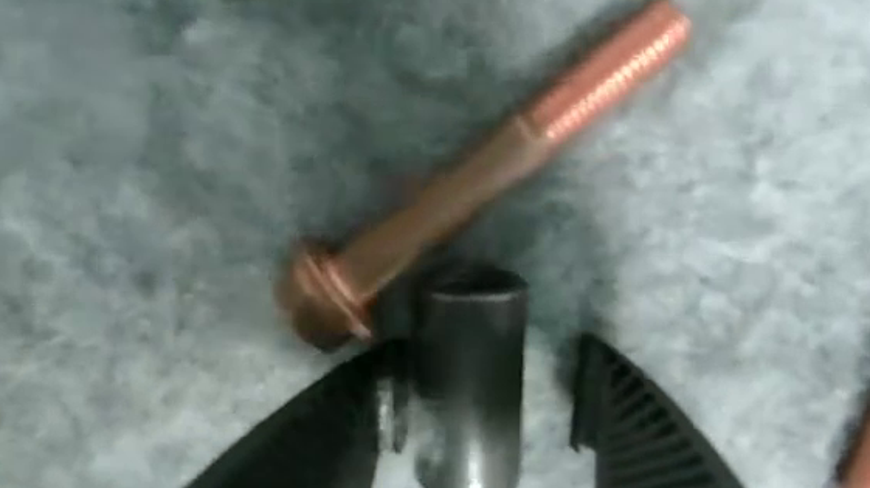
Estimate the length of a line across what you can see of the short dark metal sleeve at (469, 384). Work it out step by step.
True size ≈ 1.6 cm
Endpoints: (414, 382), (521, 387)
Size in the image = √((521 − 414)² + (387 − 382)²) = 107 px
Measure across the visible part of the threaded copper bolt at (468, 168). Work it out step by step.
True size ≈ 7.1 cm
Endpoints: (294, 327), (646, 6)
Size in the image = √((646 − 294)² + (327 − 6)²) = 476 px
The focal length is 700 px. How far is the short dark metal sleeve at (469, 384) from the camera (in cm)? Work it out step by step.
Distance from the camera = focal length × true size / size in the image = 700 × 1.6 / 107 = 10.5 cm
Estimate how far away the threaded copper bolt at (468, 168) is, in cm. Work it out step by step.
Distance from the camera = focal length × true size / size in the image = 700 × 7.1 / 476 = 10.4 cm
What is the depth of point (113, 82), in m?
0.108
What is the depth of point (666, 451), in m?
0.095
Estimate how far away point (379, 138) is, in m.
0.109
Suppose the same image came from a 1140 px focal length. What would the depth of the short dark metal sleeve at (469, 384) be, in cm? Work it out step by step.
Distance from the camera = focal length × true size / size in the image = 1140 × 1.6 / 107 = 17.0 cm
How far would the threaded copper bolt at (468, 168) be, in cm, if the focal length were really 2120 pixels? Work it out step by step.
Distance from the camera = focal length × true size / size in the image = 2120 × 7.1 / 476 = 31.6 cm
